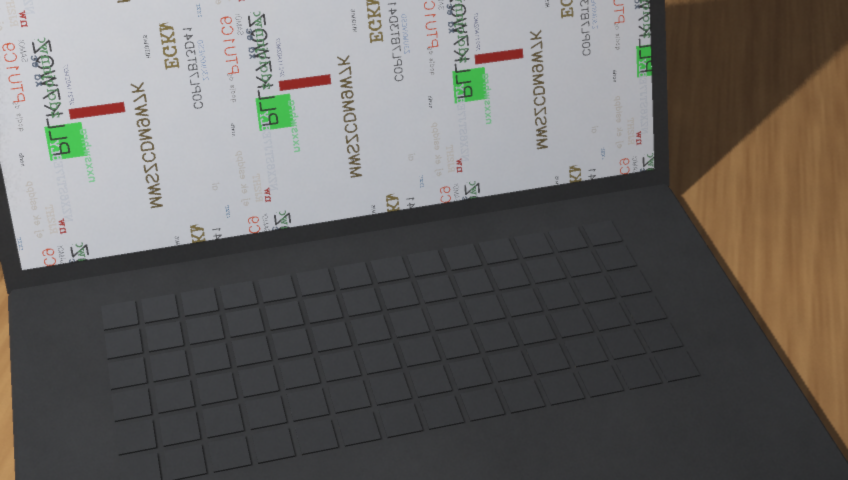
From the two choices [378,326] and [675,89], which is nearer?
[378,326]

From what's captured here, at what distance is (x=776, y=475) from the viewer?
53.6cm

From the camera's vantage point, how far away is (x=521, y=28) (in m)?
0.634

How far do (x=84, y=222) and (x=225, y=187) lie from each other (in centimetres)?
7.0

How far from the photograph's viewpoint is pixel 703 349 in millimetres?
590

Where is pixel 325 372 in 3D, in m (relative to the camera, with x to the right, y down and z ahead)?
(-0.045, 0.061, 0.572)

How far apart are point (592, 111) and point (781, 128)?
0.149m

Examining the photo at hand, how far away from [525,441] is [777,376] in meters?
0.126

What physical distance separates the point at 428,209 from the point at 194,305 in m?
0.132

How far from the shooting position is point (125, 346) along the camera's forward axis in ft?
1.904

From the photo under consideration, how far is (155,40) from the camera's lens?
59.0 centimetres

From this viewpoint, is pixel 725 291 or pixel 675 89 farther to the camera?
pixel 675 89

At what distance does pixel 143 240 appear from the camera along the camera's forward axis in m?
0.616

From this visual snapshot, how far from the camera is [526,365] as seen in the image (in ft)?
1.897

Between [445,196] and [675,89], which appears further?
[675,89]

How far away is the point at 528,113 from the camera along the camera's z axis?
64.8 cm

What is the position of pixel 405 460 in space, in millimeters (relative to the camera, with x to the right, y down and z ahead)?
(-8, 95, 537)
